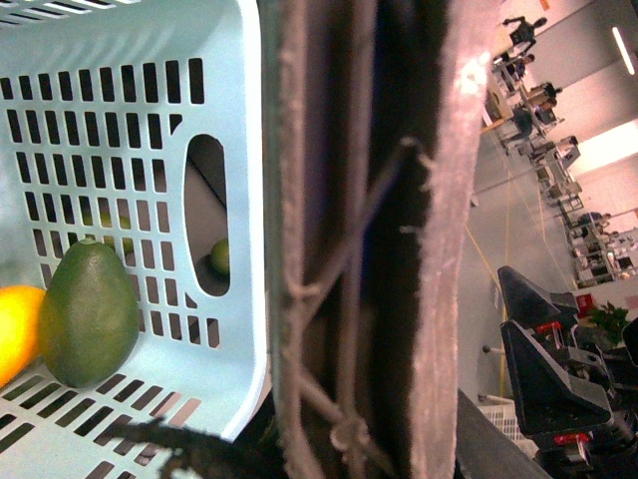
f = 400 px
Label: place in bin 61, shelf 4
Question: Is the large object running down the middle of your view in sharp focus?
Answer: No, it is very close to the camera and looks blurry.

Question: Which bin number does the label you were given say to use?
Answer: Bin 61

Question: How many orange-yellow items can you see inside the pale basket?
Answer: One

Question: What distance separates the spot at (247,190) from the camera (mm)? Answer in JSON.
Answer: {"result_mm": 238}

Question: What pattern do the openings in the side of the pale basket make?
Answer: They form a grid of small, roughly rectangular holes in rows.

